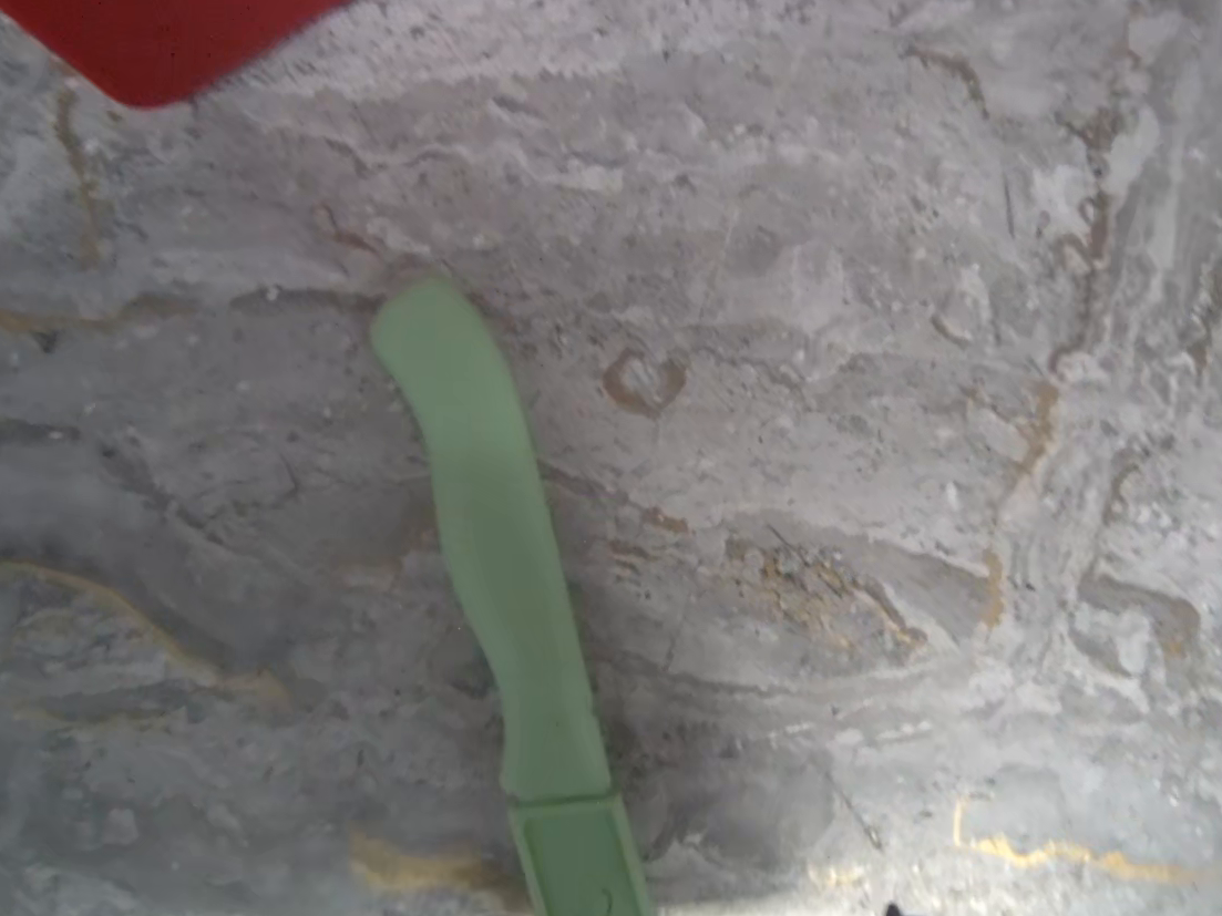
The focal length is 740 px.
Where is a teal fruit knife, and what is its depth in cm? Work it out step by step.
Location: (435, 347)
Opposite edges: (501, 776), (603, 748)
Apparent span = √((603 - 501)² + (776 - 748)²) = 106 px
Actual span ≈ 1.9 cm
Depth = focal length · actual span / apparent span = 740 · 1.9 / 106 = 13.3 cm
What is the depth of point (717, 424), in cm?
13.8
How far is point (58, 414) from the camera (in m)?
0.129
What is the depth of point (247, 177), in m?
0.131
